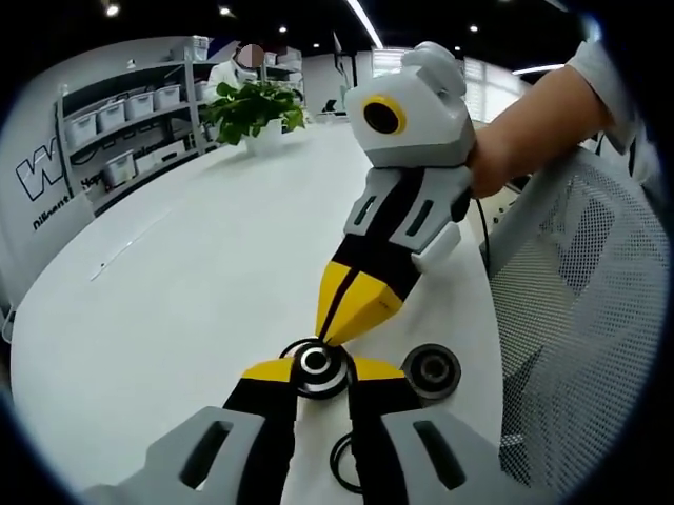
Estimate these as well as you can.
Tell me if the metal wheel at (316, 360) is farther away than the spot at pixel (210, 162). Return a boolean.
false
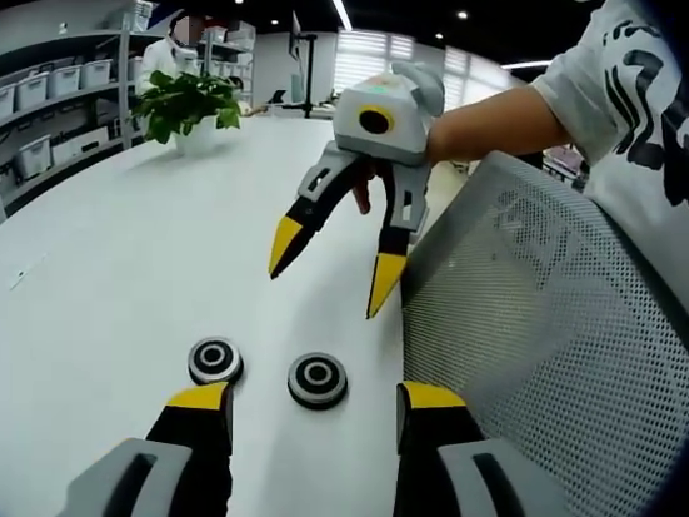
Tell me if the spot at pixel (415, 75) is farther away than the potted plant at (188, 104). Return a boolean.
false
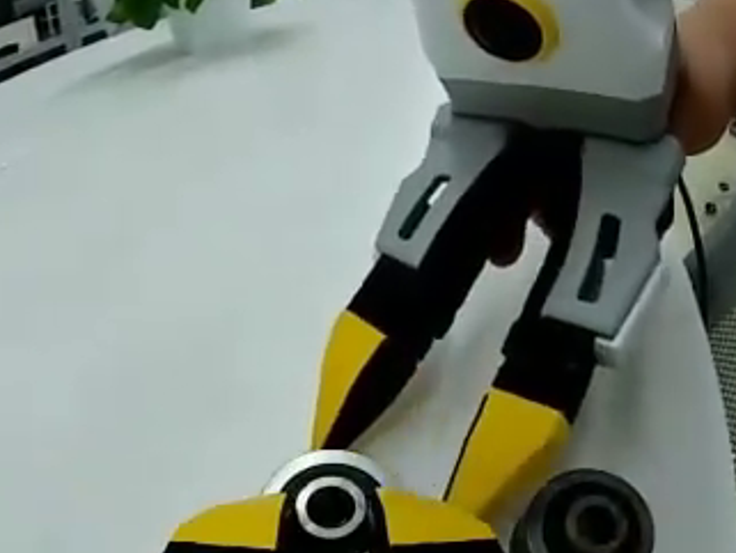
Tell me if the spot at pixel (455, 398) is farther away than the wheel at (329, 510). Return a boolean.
true
